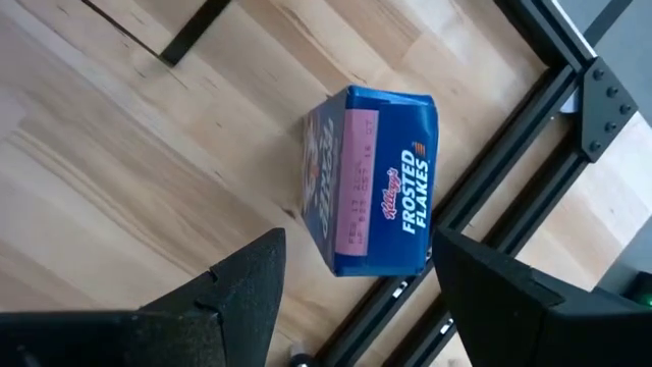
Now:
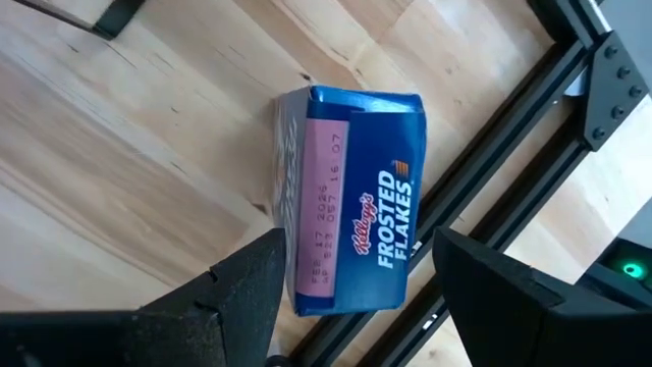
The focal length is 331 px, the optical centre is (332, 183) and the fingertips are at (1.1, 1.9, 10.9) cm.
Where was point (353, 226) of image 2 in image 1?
[382, 195]
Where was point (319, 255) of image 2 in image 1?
[355, 219]
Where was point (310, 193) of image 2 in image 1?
[347, 168]
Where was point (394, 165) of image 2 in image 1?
[414, 146]
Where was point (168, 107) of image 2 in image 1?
[214, 122]
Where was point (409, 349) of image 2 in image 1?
[428, 353]
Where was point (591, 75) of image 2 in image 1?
[583, 95]
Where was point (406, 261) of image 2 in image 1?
[425, 230]
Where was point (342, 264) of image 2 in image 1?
[374, 227]
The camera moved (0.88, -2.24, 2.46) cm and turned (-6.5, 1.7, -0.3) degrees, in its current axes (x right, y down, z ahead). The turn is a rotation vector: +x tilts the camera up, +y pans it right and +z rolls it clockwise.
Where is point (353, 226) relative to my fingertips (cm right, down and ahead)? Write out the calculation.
Same point in image 1: (382, 195)
Lens distortion: small
Without the rotation = (382, 195) rotated by (6.5, -1.7, 0.3) degrees = (372, 158)
Parallax in y = 158 - 226 = -68 px
Pixels from centre = 158 - 183 = -25 px
Depth = (focal length × move down - pixels from centre × move ahead) / parallax = (331 × (-2.24) - (-25) × 2.46) / (-68) = (-741.44 - (-61.5)) / (-68) = -679.94 / (-68) = 10.0 cm
Right of the camera = (x - centre x) × depth / focal length = (353 - 332) × 10.0 / 331 = 0.6 cm
Down from the camera = (y - centre y) × depth / focal length = (226 - 183) × 10.0 / 331 = 1.3 cm
From the fingertips = (right, down, depth) - fingertips = (0.6, 1.3, 10.0) - (1.1, 1.9, 10.9) = (-0.5, -0.6, -0.9) cm
Would closing now pinch that exact spot? yes
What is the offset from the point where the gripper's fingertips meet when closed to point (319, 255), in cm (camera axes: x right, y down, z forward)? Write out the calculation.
Same point in image 1: (355, 219)
Lens distortion: small
Without the rotation = (355, 219) rotated by (6.5, -1.7, 0.3) degrees = (345, 181)
Parallax in y = 181 - 255 = -74 px
Pixels from centre = 181 - 183 = -2 px
Depth = (focal length × move down - pixels from centre × move ahead) / parallax = (331 × (-2.24) - (-2) × 2.46) / (-74) = (-741.44 - (-4.92)) / (-74) = -736.52 / (-74) = 10.0 cm
Right of the camera = (x - centre x) × depth / focal length = (319 - 332) × 10.0 / 331 = -0.4 cm
Down from the camera = (y - centre y) × depth / focal length = (255 - 183) × 10.0 / 331 = 2.2 cm
From the fingertips = (right, down, depth) - fingertips = (-0.4, 2.2, 10.0) - (1.1, 1.9, 10.9) = (-1.5, 0.3, -0.9) cm
Would closing now pinch that exact spot? yes
